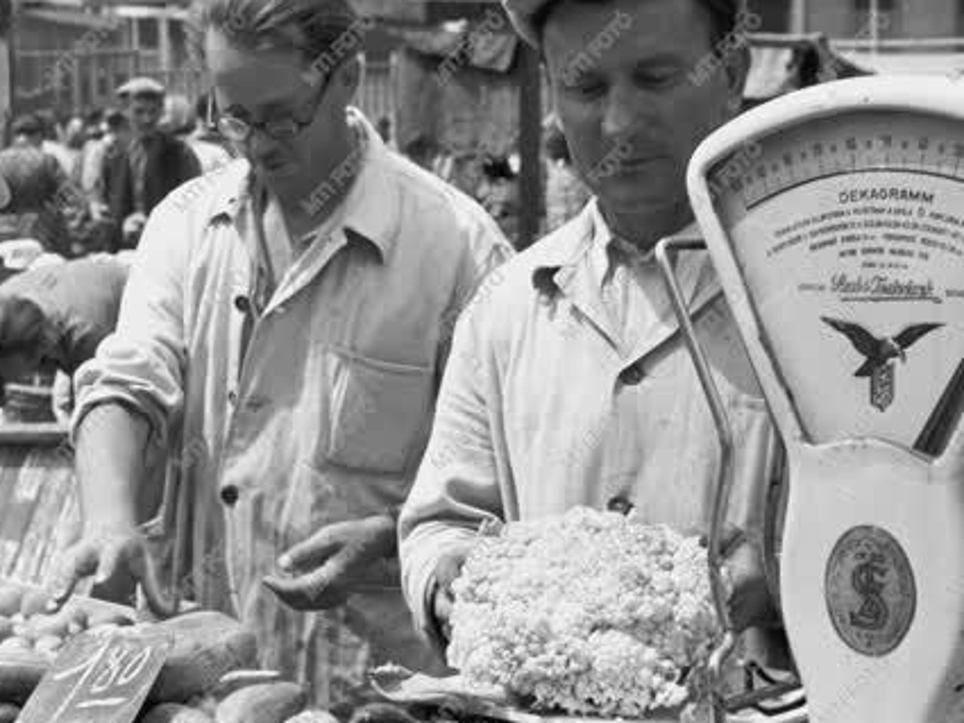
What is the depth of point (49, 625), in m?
2.600
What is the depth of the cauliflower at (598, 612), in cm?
172.8
